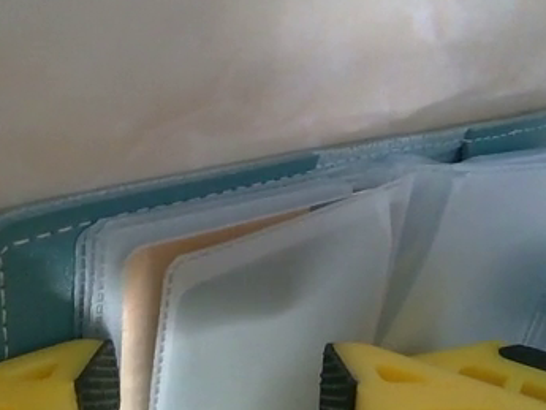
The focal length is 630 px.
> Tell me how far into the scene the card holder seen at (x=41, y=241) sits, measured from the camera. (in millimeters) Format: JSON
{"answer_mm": 80}
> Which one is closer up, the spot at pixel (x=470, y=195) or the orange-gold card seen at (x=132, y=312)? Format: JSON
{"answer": "orange-gold card seen at (x=132, y=312)"}
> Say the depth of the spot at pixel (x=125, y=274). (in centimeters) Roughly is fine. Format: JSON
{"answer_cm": 9}
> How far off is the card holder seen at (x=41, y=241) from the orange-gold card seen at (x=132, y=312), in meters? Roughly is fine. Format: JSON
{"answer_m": 0.02}
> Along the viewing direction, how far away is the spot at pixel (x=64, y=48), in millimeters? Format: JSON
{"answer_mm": 73}
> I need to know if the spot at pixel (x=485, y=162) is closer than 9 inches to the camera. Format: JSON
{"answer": true}
